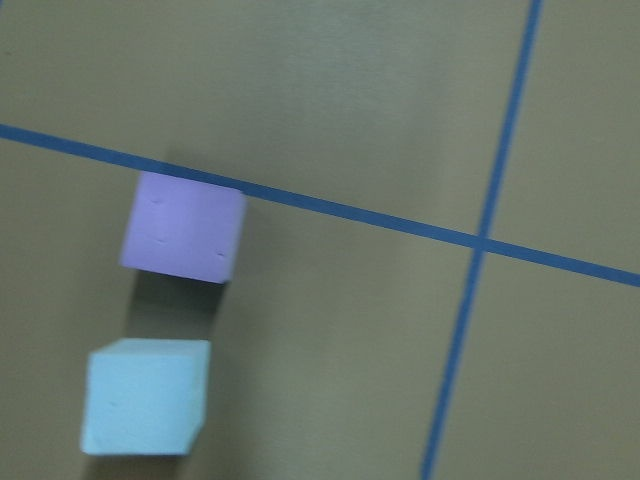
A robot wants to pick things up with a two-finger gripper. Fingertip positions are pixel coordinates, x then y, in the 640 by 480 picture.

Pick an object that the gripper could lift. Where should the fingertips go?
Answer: [[127, 216], [255, 242]]

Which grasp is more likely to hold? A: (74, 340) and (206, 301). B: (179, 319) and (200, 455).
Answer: B

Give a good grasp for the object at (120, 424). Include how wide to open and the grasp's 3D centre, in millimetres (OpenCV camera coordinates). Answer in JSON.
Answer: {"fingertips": [[149, 319], [155, 458]], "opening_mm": 89, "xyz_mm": [-107, 96, 295]}

